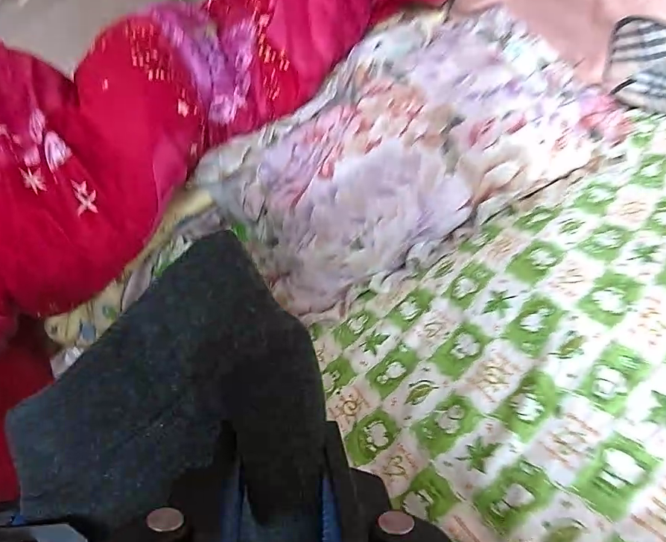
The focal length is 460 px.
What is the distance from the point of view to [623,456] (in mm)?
222

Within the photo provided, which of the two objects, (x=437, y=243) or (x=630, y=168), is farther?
(x=437, y=243)

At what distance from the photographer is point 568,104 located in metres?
0.392

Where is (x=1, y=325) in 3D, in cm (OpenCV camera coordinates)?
(-35.2, 5.0, 40.1)

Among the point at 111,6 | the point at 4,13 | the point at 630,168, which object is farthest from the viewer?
the point at 111,6

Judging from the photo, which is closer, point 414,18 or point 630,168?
point 630,168

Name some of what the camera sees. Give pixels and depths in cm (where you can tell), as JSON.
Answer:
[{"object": "bedspread", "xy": [617, 383], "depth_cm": 26.0}, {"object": "dark pants", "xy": [170, 391]}]

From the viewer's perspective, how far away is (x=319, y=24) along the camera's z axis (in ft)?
1.494

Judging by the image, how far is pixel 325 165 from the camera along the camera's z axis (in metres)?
0.496

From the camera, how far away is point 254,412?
11.0 cm

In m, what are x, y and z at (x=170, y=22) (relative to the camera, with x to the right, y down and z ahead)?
(-0.165, -0.275, 0.429)

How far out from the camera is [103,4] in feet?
5.906

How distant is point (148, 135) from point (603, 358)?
0.424m

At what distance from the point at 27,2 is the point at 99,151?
1.995 metres

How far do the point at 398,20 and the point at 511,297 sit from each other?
0.322 m

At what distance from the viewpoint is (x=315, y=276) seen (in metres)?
0.493

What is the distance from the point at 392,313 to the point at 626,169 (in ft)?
0.876

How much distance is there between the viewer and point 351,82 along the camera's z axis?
0.493 m
